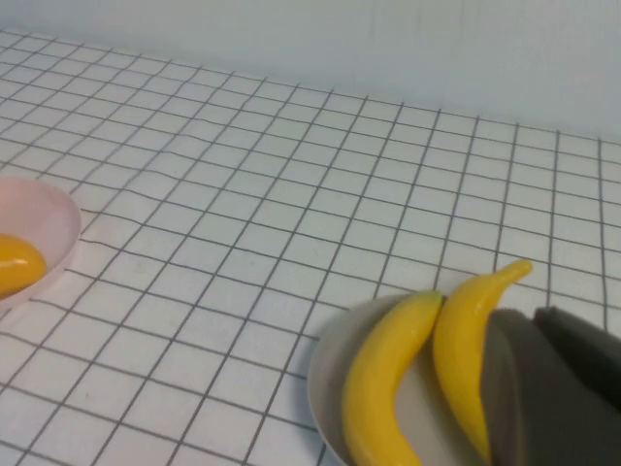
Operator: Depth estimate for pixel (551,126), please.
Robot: Estimated at 73.2 cm.
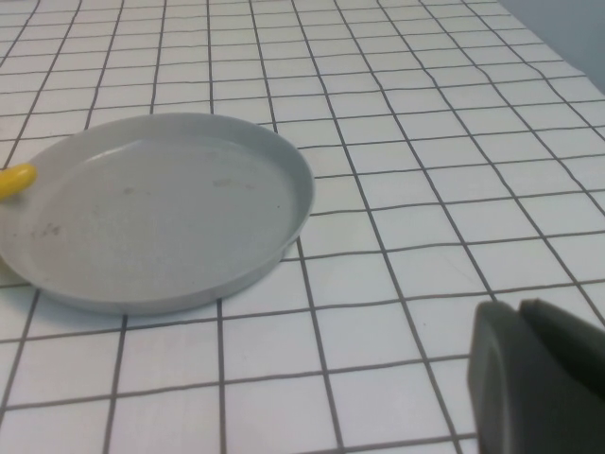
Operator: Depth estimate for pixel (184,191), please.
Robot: Estimated at 38.8 cm.
